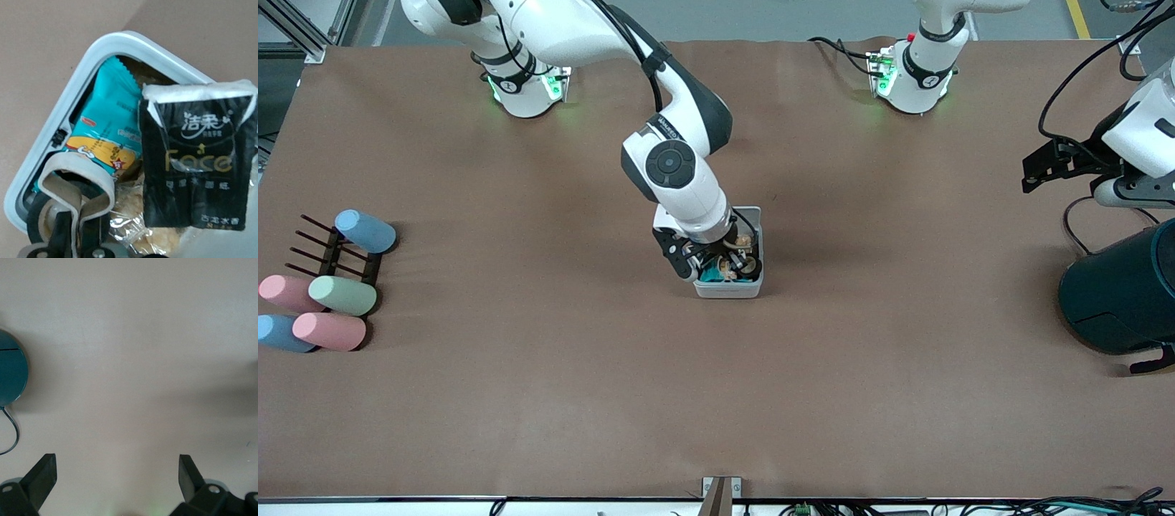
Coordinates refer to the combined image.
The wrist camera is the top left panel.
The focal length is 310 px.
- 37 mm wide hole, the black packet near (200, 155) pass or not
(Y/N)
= N
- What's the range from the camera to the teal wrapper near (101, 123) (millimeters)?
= 173
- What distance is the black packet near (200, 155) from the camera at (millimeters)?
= 144
